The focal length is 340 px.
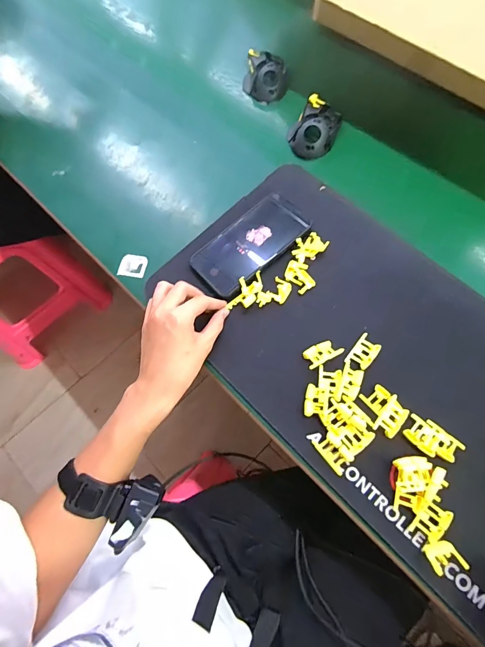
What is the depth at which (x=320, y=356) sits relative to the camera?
405 millimetres

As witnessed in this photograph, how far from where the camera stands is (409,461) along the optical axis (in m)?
0.36

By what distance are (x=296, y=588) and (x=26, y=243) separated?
0.97 metres

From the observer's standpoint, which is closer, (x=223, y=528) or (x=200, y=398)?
(x=223, y=528)

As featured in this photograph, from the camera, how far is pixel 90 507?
334 mm

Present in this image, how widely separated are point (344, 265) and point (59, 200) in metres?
0.49

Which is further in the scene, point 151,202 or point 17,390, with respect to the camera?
point 17,390

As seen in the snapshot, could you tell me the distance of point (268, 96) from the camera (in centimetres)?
58.2

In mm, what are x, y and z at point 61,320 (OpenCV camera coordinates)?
(-622, -10, 1170)

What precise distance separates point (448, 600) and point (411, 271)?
349 mm

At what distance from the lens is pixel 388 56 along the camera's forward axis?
25.34 inches

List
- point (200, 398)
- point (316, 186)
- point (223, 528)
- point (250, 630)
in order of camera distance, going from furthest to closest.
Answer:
point (200, 398) > point (316, 186) > point (223, 528) > point (250, 630)

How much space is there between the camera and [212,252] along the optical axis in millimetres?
463

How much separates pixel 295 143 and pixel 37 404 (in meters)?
1.15

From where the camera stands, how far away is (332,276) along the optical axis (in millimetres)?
450

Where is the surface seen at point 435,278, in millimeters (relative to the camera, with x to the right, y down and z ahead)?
(238, -56, 421)

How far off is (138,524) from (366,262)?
1.332ft

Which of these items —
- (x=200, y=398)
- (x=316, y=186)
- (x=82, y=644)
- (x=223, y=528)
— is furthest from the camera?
(x=200, y=398)

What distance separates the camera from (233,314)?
43.5 centimetres

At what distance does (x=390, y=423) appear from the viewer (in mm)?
374

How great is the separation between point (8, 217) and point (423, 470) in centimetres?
96.4

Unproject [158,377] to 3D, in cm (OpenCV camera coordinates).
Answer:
(-9.0, 5.8, 36.5)

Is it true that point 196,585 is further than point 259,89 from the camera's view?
No
